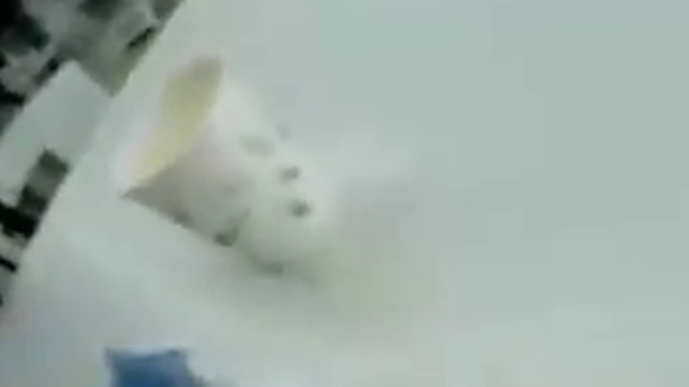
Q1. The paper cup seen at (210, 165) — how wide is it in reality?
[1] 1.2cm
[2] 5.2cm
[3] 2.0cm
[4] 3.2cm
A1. 2

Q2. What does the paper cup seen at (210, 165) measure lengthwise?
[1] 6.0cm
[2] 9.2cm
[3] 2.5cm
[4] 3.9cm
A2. 2

